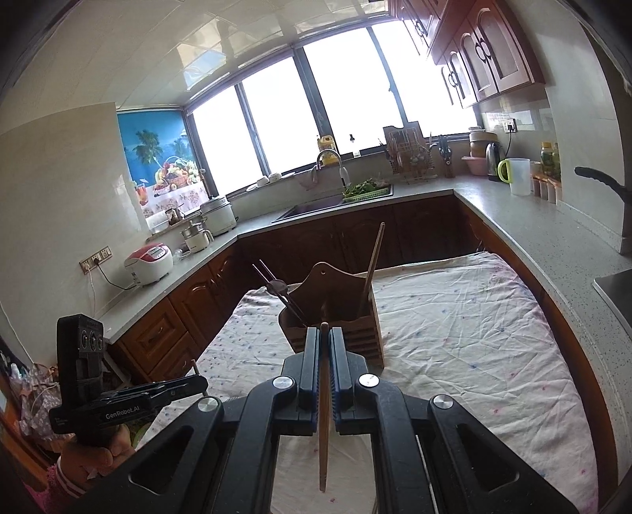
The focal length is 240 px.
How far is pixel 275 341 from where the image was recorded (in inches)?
21.27

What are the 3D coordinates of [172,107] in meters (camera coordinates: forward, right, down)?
(1.738, -1.539, -1.694)

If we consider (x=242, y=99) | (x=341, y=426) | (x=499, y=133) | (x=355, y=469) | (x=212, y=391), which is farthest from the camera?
(x=242, y=99)

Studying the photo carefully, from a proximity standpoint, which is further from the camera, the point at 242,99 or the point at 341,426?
the point at 242,99

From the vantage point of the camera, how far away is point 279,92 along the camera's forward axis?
5.692 ft

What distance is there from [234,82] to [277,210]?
140.3 centimetres

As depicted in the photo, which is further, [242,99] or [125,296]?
[242,99]

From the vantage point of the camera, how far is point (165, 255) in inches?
49.09

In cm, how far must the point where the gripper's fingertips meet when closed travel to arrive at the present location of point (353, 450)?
25.0

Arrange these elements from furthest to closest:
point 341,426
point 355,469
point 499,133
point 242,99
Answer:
point 242,99 > point 499,133 > point 355,469 > point 341,426

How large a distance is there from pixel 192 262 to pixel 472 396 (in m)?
1.502

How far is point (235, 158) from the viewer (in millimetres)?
2138

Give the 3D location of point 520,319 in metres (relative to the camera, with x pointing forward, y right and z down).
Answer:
(0.339, 0.375, 0.091)

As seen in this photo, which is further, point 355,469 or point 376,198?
point 376,198

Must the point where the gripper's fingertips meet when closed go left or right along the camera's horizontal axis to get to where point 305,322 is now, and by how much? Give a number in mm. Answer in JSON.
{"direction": "left", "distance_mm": 26}

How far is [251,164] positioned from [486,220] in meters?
2.092

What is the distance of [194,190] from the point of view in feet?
6.814

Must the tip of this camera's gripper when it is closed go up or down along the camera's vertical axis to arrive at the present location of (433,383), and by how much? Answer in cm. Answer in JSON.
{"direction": "down", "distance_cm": 13.7}

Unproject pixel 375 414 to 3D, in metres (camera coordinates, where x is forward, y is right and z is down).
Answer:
(0.067, 0.017, 0.045)

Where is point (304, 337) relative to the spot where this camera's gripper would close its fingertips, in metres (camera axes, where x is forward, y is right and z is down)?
(0.244, -0.027, 0.068)

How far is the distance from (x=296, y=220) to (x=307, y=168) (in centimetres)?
78.3

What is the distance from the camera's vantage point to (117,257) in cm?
121.6

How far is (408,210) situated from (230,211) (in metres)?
1.439

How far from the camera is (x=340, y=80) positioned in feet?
5.159

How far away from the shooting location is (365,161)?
5.483 ft

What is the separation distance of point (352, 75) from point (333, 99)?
0.919 ft

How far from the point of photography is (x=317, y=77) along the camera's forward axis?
159.8 centimetres
